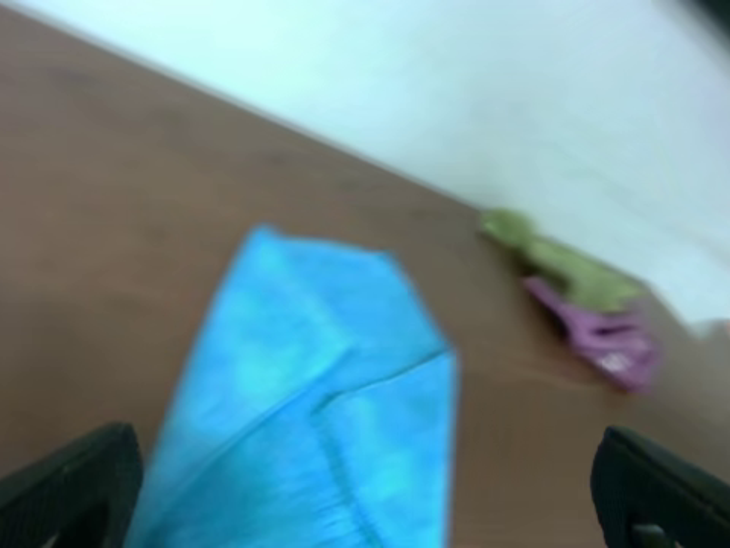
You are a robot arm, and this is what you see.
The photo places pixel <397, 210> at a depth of 0.611 m.
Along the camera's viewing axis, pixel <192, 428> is 0.264 m out.
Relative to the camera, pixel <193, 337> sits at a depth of 0.309 m.
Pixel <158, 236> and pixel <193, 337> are 0.090 m apart.
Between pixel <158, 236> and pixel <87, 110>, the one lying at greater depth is pixel <87, 110>.
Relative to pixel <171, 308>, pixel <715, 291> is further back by 0.835 m.
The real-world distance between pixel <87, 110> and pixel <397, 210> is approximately 0.344 m.
